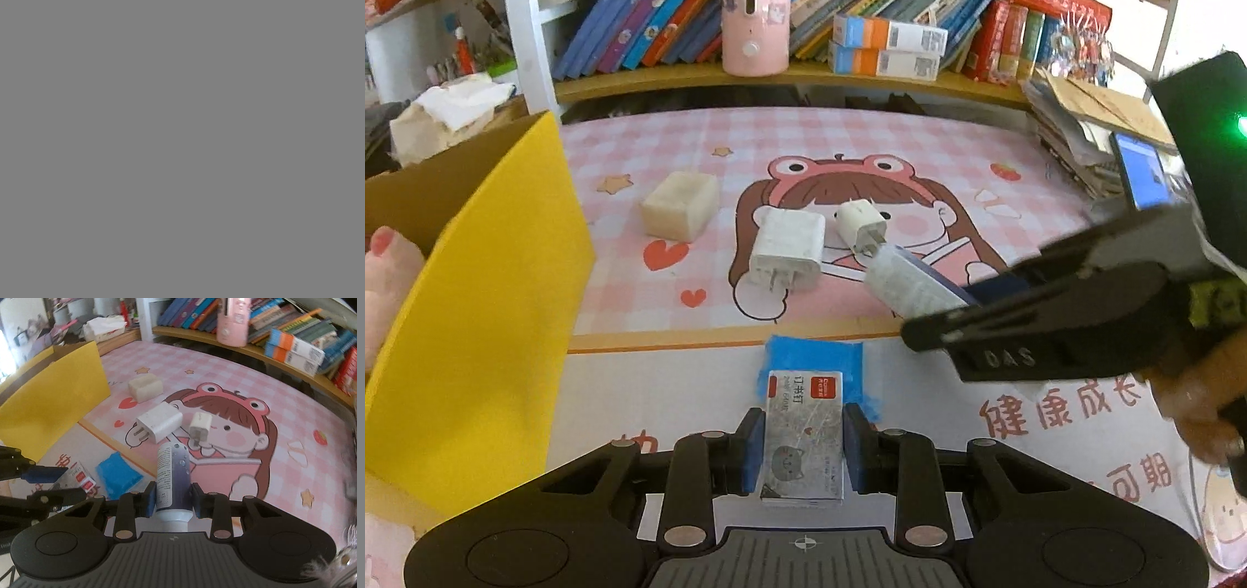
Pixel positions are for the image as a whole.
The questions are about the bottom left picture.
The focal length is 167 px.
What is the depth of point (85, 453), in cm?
22.3
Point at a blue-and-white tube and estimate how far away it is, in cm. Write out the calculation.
Position in the image: (172, 476)
Edge pixels: (156, 482), (190, 483)
Size in pixels = √((190 - 156)² + (483 - 482)²) = 34 px
Real size ≈ 2.8 cm
Depth = focal length × real size / size in pixels = 167 × 2.8 / 34 = 13.8 cm
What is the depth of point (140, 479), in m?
0.19
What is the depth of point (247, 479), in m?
0.19
